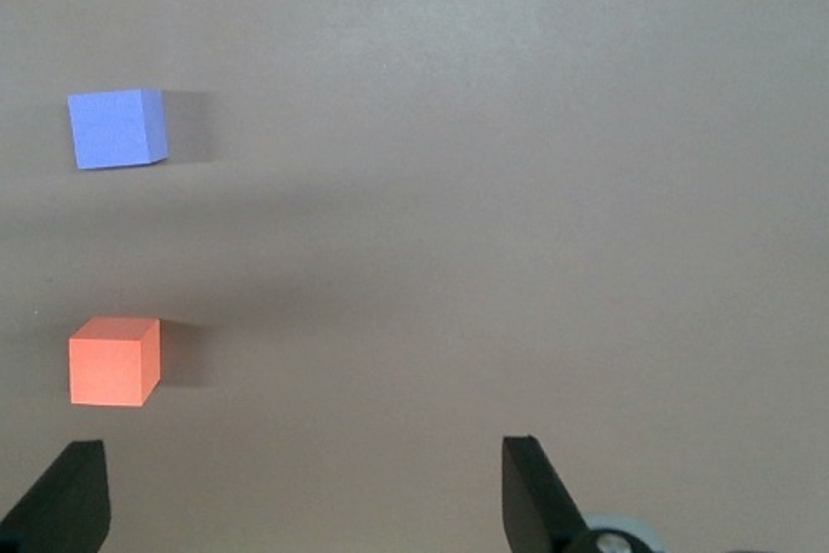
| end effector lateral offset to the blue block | 0.172 m left |
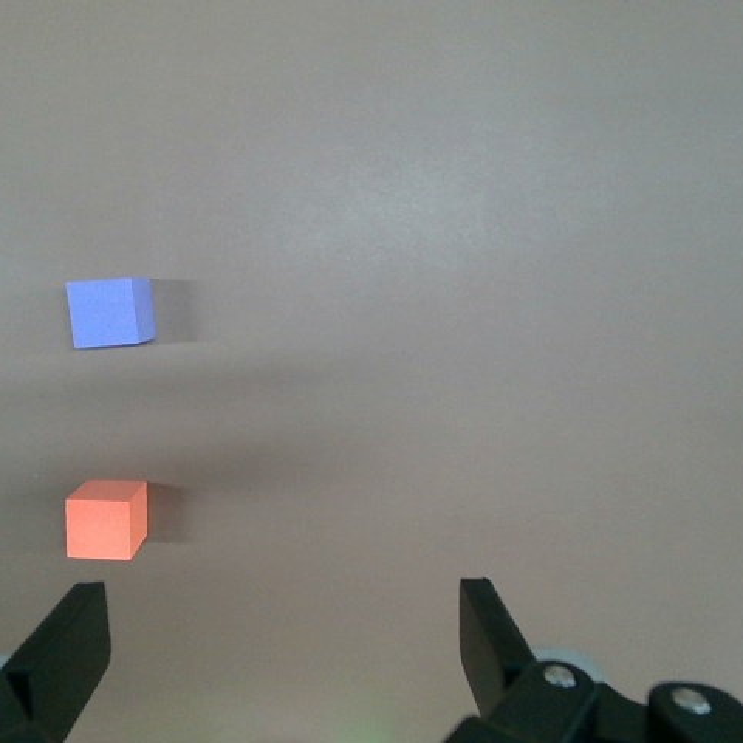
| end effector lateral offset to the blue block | 0.176 m left |
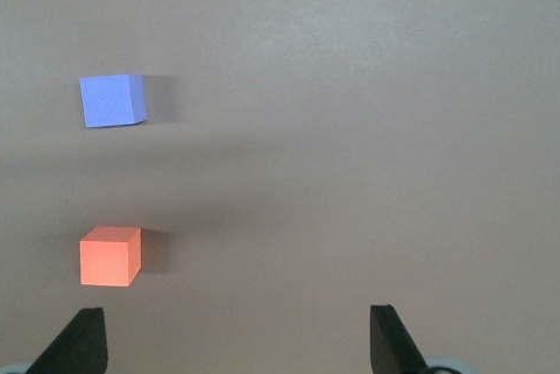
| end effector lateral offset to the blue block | 0.169 m left |
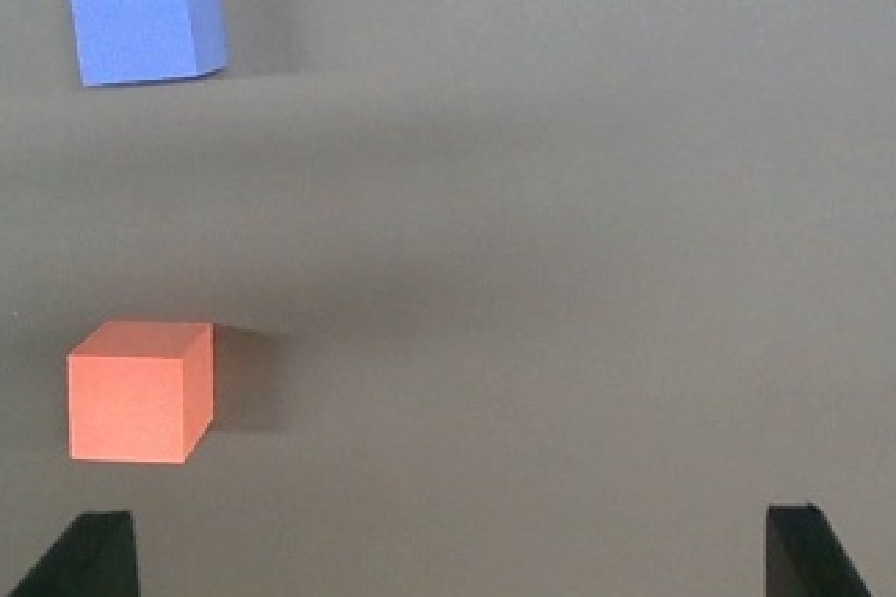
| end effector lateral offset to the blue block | 0.175 m left |
